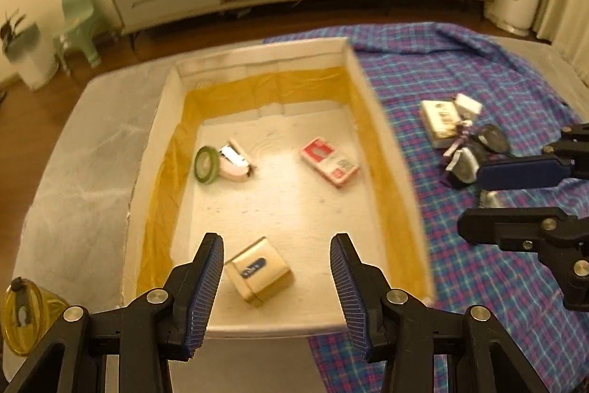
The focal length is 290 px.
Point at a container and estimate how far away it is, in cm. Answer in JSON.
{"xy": [273, 327], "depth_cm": 15.9}
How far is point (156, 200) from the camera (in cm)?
26.1
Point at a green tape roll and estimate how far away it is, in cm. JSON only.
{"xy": [206, 165], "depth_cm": 36.2}
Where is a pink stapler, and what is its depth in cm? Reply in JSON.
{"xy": [236, 166], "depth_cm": 35.3}
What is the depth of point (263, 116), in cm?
42.4
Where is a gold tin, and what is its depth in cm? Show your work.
Location: (261, 271)
Edges: (241, 250), (270, 287)
Apparent span = √((270 − 241)² + (287 − 250)²) = 47 px
Physical span ≈ 4.3 cm
Depth = focal length × physical span ÷ apparent span = 290 × 4.3 ÷ 47 = 26.5 cm
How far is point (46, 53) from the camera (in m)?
1.54
